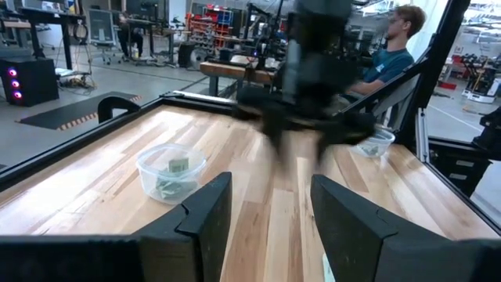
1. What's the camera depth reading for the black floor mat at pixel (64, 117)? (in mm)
2699 mm
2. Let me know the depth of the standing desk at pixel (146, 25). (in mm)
4355 mm
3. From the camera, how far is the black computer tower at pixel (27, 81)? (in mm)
2830 mm
